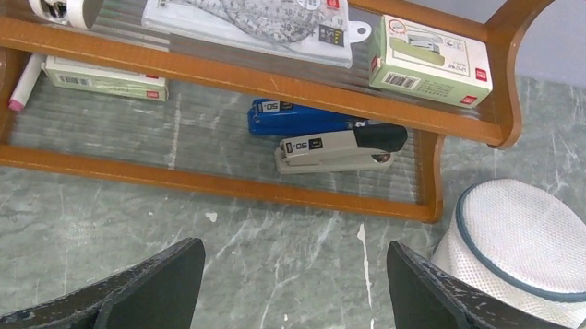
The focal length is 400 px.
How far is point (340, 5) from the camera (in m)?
0.374
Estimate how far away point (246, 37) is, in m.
0.336
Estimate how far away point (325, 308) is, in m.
0.442
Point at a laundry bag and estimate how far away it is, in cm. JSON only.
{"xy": [520, 249], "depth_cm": 40.3}
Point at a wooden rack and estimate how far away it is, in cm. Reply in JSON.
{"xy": [0, 24], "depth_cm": 27.4}
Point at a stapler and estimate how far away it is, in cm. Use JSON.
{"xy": [359, 148], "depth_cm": 44.8}
